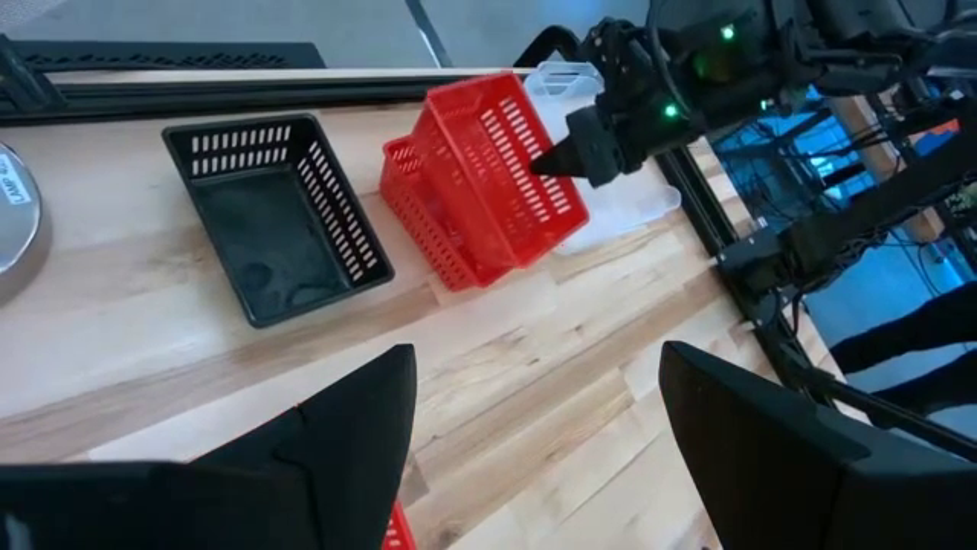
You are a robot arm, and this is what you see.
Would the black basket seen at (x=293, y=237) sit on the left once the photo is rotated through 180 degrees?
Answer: no
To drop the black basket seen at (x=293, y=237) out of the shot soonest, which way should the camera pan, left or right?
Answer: right
